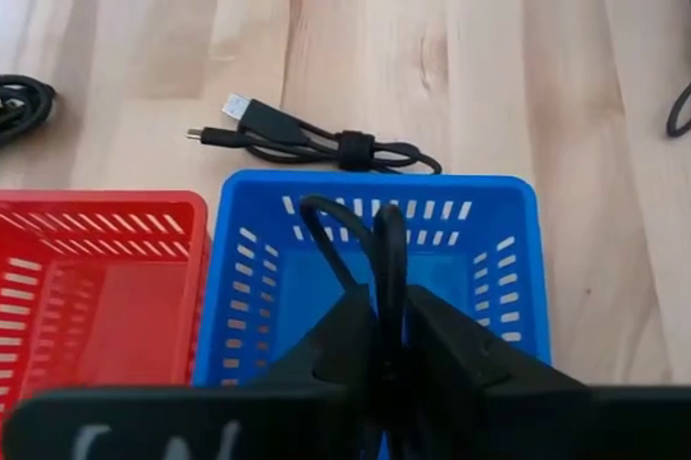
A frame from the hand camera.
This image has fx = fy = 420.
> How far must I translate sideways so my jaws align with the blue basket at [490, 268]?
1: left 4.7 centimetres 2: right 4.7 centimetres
2
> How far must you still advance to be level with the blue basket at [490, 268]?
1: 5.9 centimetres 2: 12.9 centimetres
1
